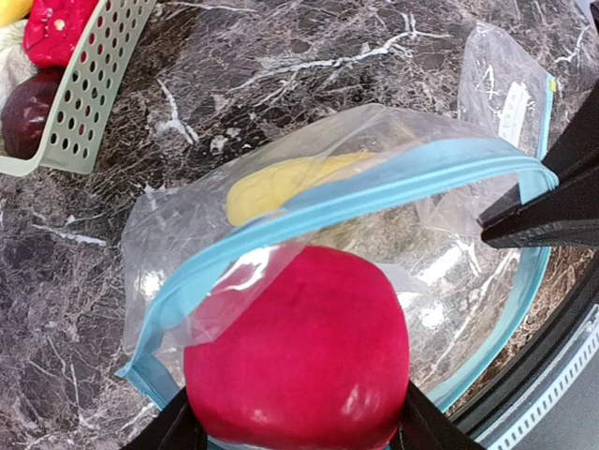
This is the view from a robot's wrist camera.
The direct distance between the surface at (18,313) and the surface at (490,287) works out to 0.452 m.
The direct distance between the surface at (98,400) and the surface at (468,322) works out to 0.348 m.
The direct distance between the surface at (72,216) and the surface at (497,251) works out to 0.382 m.
From the viewpoint of this photo, the surface at (98,400) is 0.228 m away.
From the look of it, the surface at (490,287) is 0.257 m from the camera.
The scene depth at the surface at (18,313) is 0.223 m.
The surface at (468,322) lies at roughly 0.255 m from the camera.
